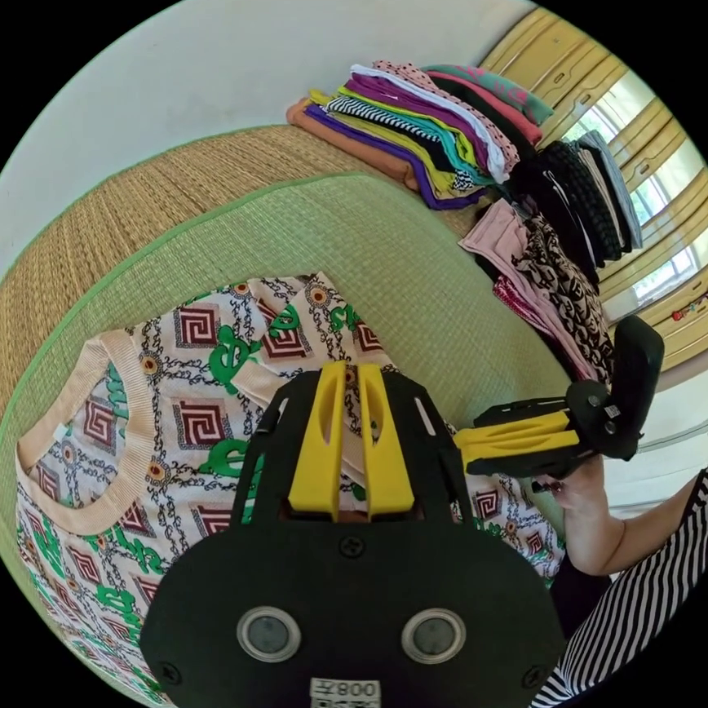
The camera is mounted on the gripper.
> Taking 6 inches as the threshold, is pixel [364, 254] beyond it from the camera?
yes
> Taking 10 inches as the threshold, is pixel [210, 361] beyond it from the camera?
no
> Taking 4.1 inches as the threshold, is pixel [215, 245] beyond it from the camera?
yes
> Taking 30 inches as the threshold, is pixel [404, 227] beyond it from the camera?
no
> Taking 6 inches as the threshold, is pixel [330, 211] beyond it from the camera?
yes
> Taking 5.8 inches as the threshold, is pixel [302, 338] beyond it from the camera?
yes
